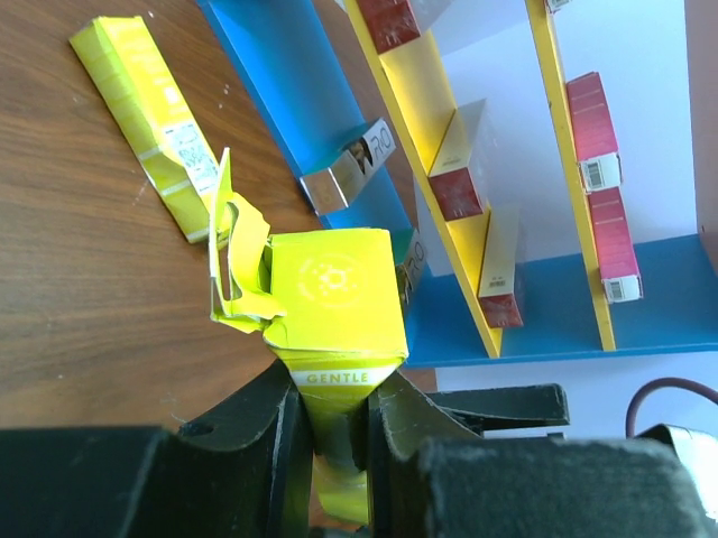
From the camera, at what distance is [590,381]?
660 millimetres

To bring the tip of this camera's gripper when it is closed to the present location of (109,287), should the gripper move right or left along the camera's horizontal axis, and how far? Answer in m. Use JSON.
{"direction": "left", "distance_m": 0.162}

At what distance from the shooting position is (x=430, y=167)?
44.6 centimetres

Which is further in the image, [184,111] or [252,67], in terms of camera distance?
[252,67]

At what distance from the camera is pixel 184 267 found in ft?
1.121

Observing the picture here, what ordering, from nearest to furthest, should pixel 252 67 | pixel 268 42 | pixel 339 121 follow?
pixel 252 67 → pixel 268 42 → pixel 339 121

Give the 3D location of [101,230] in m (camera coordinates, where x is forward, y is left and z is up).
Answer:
(0.289, 0.177, 0.028)

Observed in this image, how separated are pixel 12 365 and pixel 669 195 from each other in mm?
804

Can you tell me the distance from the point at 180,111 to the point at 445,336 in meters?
0.444

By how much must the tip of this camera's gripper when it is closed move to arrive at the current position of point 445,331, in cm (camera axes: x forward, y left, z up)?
(48.0, -12.3, -6.0)

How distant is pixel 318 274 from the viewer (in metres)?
0.103

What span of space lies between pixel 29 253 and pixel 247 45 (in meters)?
0.291

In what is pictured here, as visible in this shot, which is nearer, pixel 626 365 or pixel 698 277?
pixel 698 277

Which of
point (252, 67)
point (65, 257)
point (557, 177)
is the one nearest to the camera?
point (65, 257)

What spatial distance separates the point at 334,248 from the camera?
4.19 inches

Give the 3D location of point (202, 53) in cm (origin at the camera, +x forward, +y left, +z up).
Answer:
(39.4, 14.9, 19.9)

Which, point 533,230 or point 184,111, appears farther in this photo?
point 533,230

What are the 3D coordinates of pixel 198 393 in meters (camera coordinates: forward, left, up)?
(0.334, 0.129, -0.093)

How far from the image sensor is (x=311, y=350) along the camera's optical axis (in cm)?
9.6

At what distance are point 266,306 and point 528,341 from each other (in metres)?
0.521

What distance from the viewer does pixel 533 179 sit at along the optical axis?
2.461 ft

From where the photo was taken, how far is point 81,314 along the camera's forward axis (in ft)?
0.886

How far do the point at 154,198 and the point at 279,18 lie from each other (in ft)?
0.946

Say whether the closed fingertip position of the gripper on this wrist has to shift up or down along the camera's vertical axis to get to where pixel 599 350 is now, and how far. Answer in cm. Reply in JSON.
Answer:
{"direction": "down", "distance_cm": 6.6}

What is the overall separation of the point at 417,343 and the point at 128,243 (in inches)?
16.91

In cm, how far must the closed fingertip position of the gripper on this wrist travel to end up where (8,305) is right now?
20.9

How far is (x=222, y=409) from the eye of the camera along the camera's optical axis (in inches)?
3.27
